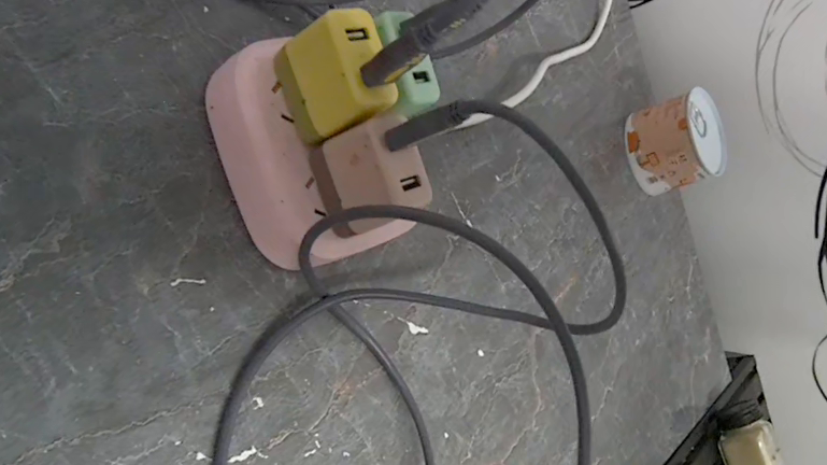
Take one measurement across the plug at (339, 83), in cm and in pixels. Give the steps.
Real span ≈ 4.3 cm
Edge pixels: (310, 25), (358, 122)
Span in pixels = √((358 − 310)² + (122 − 25)²) = 108 px
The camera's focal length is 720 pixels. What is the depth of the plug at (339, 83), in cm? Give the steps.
Distance = focal length × real span / span in pixels = 720 × 4.3 / 108 = 28.7 cm
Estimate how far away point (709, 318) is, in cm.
72.9
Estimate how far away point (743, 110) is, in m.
0.727
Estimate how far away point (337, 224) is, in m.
0.331
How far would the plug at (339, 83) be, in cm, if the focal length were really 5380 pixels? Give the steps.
Distance = focal length × real span / span in pixels = 5380 × 4.3 / 108 = 214.2 cm
